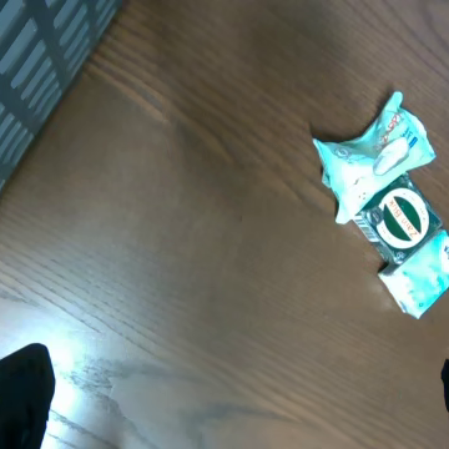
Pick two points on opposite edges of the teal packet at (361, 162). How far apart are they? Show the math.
True size: about 10.5 cm
Edges: (325, 183), (423, 127)
Size in pixels = sqrt((423 - 325)^2 + (183 - 127)^2) = 113 px
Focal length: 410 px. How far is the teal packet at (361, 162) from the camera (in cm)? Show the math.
Depth = focal length * true size / size in pixels = 410 * 10.5 / 113 = 38.1 cm
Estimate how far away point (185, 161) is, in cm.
35.2
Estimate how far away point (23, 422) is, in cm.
8.7
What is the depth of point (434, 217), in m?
0.38
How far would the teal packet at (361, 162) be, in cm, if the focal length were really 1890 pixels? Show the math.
Depth = focal length * true size / size in pixels = 1890 * 10.5 / 113 = 175.6 cm
